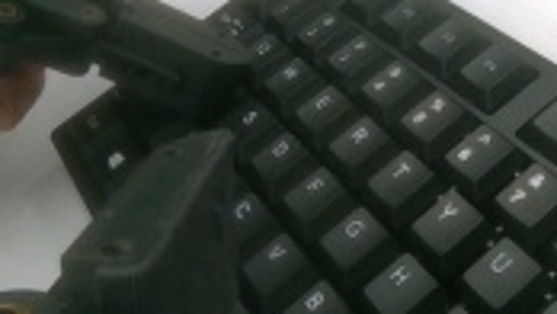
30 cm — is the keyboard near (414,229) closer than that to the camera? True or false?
true
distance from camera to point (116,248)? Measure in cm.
about 7 cm
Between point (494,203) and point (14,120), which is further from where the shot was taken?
point (14,120)
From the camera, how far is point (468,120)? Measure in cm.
about 18 cm
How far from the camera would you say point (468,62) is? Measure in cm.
about 20 cm
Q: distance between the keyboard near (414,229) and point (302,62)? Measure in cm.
about 8 cm
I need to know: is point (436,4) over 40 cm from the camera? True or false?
false
